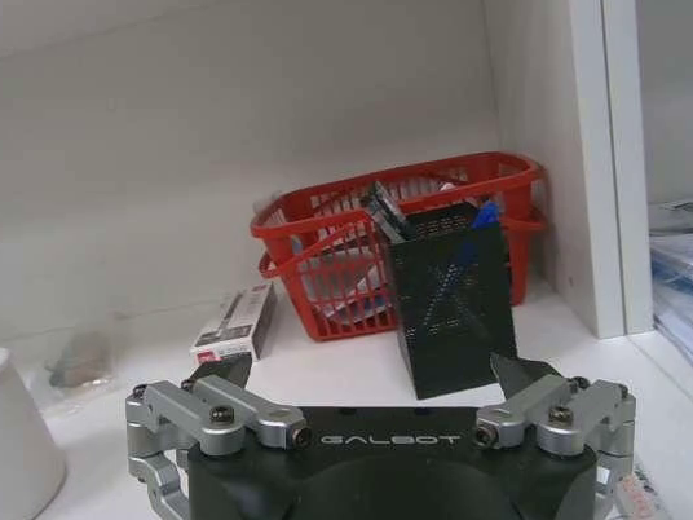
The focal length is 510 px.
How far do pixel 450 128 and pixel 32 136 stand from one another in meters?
0.476

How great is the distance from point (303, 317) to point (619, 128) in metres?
0.281

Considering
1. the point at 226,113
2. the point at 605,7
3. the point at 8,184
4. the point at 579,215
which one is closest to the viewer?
the point at 605,7

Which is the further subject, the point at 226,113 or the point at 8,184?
the point at 8,184

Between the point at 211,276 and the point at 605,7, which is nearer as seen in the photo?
the point at 605,7

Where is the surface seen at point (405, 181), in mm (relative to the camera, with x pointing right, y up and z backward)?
(65, 87, -558)

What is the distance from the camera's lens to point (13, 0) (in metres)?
0.385

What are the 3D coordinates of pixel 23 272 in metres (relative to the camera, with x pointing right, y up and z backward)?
(-0.404, -0.015, -0.632)

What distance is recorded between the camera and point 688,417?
0.272m

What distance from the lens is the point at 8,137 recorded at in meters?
0.579

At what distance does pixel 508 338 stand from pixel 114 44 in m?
0.501

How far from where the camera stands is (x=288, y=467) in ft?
0.366

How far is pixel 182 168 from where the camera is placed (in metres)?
0.577

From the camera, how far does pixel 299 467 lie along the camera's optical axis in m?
0.112

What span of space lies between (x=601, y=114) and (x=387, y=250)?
0.160m

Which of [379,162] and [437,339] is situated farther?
[379,162]

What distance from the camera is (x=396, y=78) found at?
0.533m

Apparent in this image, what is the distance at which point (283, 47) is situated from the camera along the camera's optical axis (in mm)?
529

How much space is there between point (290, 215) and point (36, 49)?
0.333 m

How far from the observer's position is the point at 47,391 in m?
0.464

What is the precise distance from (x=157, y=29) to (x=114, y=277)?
0.973 feet

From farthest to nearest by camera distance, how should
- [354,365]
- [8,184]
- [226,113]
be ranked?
[8,184] → [226,113] → [354,365]

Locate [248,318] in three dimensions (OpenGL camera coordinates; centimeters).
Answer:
(-9.3, -5.6, -48.7)
